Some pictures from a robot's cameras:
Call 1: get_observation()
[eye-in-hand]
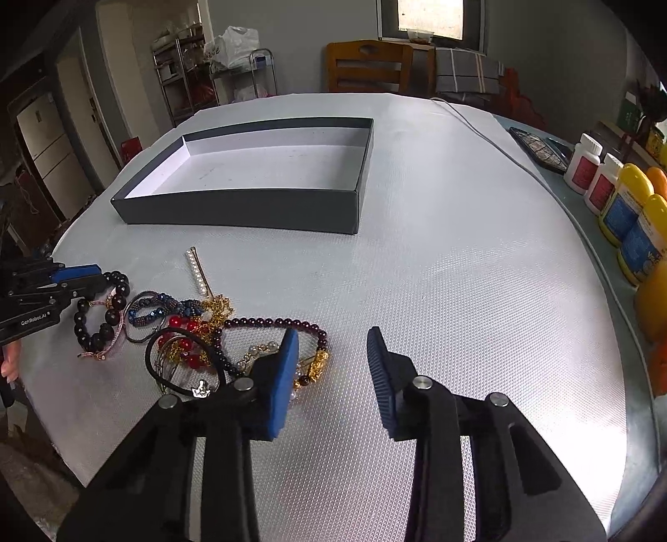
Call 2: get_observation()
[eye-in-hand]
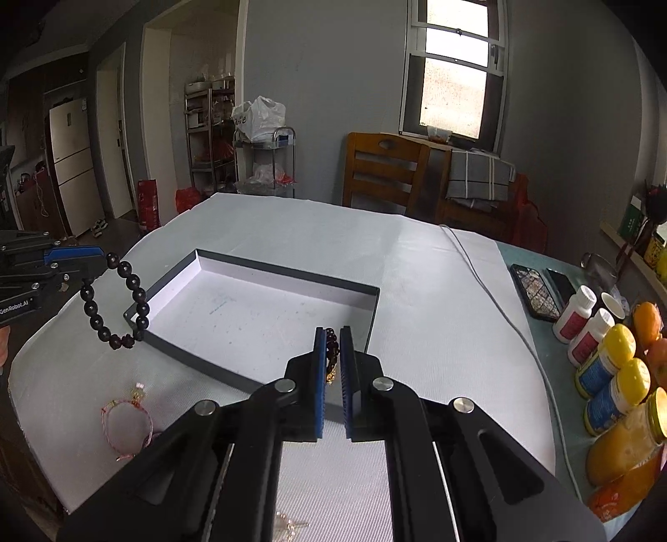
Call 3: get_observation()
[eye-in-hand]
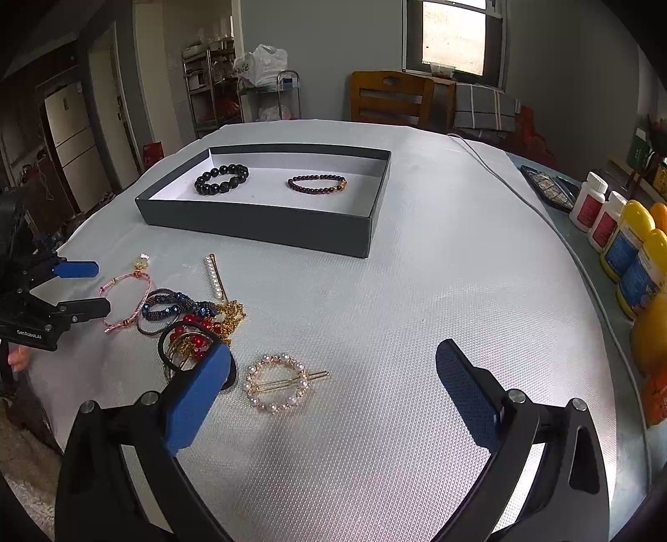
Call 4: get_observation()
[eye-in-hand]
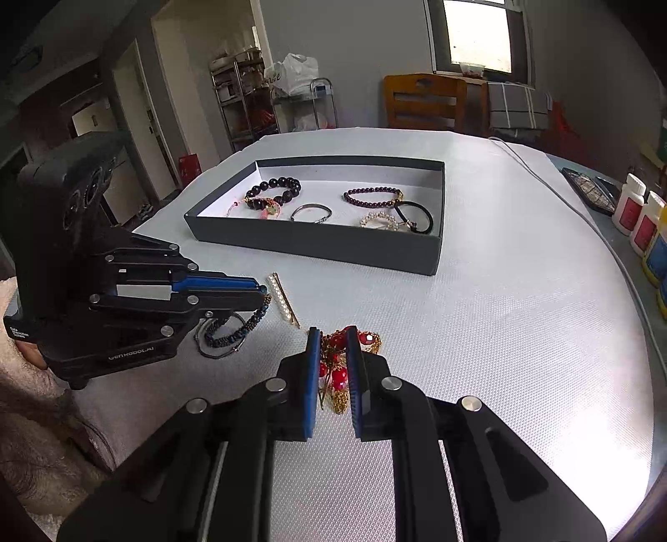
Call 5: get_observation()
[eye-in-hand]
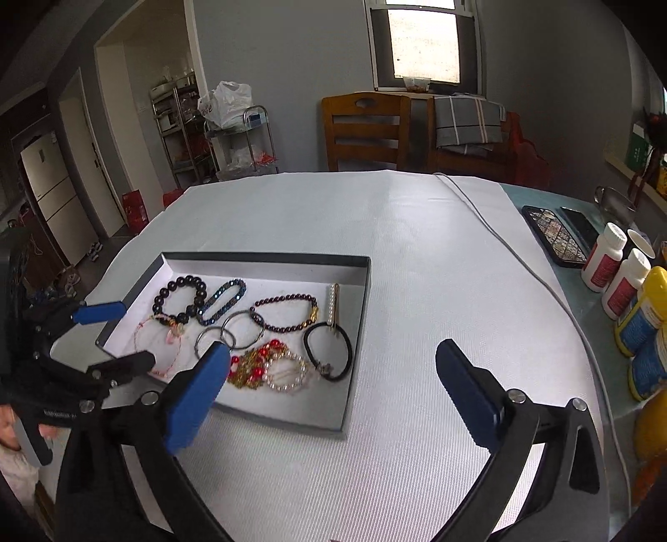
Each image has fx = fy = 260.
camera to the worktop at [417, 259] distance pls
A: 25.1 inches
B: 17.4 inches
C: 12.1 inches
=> C
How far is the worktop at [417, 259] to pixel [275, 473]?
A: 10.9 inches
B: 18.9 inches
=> A
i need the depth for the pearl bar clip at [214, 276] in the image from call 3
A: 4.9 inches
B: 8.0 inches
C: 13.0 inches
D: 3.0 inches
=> B
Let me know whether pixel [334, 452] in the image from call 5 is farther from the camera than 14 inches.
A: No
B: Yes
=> A
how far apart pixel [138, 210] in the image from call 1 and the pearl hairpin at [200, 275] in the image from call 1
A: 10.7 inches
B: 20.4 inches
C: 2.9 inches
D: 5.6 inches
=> D
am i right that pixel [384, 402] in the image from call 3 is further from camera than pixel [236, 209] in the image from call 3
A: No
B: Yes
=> A
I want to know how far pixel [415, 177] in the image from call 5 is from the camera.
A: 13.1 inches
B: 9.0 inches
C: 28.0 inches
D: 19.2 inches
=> D
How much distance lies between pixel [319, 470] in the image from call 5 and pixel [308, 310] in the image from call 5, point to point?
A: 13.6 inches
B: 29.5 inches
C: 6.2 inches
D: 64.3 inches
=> C
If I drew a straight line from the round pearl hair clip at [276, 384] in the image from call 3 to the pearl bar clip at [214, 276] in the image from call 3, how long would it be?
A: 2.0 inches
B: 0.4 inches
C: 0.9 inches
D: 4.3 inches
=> D
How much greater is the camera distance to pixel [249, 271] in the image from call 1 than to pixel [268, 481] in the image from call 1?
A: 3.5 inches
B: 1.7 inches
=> A
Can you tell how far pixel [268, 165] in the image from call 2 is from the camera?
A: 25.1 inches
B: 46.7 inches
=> B
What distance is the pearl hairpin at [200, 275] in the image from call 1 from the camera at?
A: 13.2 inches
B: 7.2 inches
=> B
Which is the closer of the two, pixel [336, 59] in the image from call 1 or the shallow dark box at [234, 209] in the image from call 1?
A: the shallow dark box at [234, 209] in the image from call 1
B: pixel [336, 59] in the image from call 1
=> A
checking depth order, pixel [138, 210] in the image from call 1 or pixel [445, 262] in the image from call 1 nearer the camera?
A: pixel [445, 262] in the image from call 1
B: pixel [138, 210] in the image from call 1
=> A
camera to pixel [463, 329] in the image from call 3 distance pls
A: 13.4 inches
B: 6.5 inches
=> B
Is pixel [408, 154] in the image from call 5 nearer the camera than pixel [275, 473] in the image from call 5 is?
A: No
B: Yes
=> A
